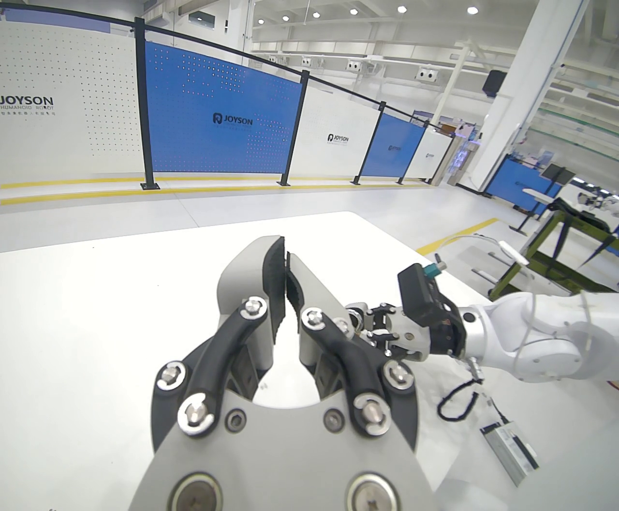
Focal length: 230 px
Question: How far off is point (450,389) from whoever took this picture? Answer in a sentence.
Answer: It's about 0.34 meters away.

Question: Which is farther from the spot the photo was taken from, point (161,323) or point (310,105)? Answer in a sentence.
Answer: Point (310,105) lies farther out.

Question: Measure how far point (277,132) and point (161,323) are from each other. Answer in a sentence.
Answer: The distance is about 2.53 meters.

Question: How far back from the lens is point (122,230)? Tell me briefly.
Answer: 1.42 meters, roughly.

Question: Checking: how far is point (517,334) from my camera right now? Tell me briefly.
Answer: 0.24 meters from the camera.

